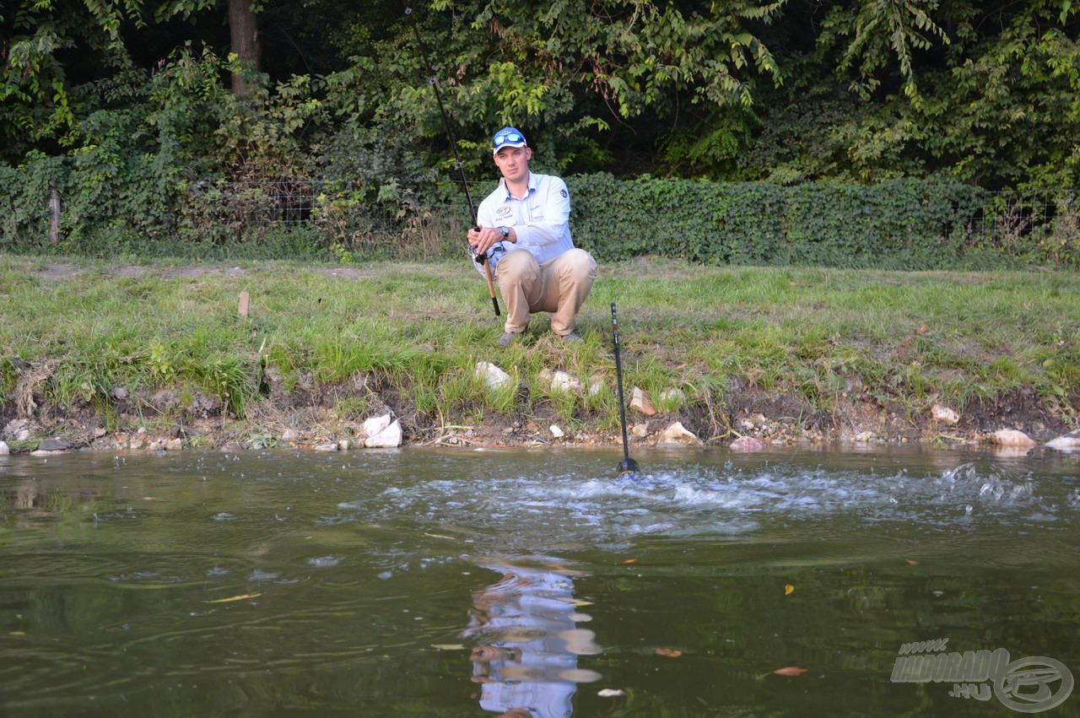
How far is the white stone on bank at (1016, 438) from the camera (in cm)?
578.9
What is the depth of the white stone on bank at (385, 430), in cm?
564.8
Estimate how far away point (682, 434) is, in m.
5.73
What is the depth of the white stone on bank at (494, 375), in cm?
605.1
